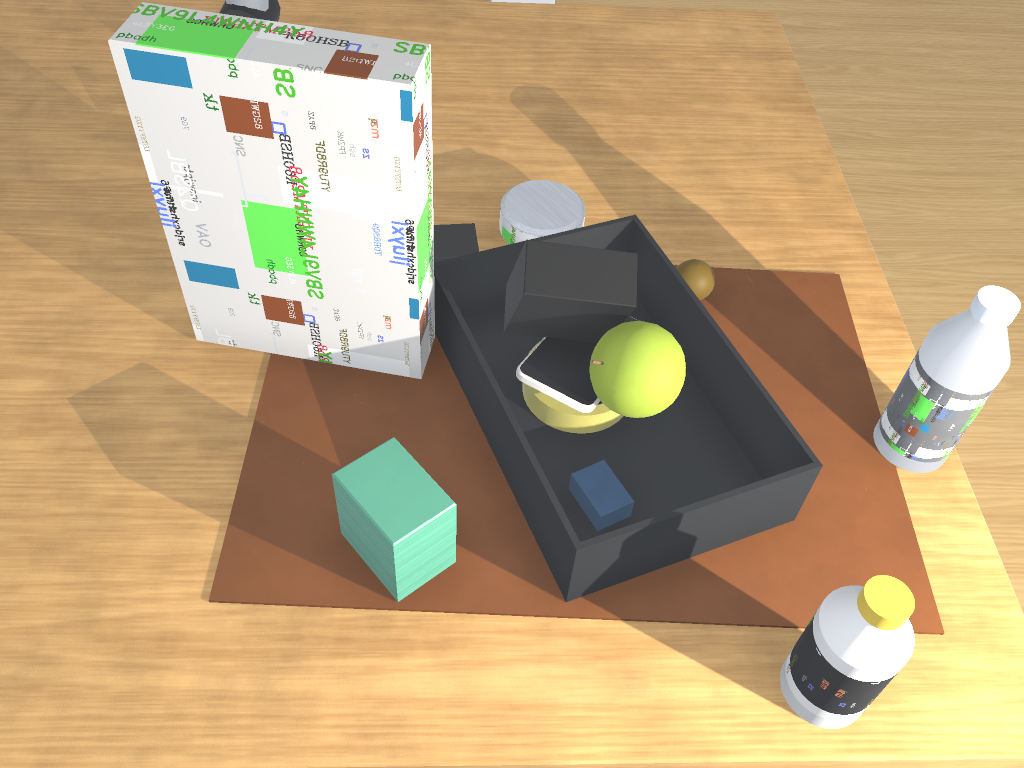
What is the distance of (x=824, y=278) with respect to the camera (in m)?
0.94

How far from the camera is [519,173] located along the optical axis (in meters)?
1.02

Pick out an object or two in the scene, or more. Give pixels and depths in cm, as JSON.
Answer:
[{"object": "ball", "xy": [698, 277], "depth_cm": 87.6}, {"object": "box", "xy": [569, 291], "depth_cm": 71.4}]

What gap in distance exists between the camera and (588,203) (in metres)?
1.00

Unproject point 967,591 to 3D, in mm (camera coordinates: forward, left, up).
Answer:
(721, -347, -158)

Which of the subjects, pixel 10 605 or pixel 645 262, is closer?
pixel 10 605

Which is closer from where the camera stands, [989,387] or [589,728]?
[589,728]

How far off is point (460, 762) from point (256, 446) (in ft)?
0.99

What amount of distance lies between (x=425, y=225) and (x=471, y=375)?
13.0 cm

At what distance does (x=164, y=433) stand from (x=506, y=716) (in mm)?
363

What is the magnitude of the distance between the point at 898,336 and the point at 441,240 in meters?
0.44

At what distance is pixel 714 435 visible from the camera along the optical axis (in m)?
0.80

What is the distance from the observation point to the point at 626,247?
2.919 ft

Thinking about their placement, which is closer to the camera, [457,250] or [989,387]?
[989,387]

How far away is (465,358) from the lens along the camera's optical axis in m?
0.78

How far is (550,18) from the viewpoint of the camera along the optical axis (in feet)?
4.07

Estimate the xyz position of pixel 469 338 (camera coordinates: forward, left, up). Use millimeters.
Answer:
(757, 34, 36)

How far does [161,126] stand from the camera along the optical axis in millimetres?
666
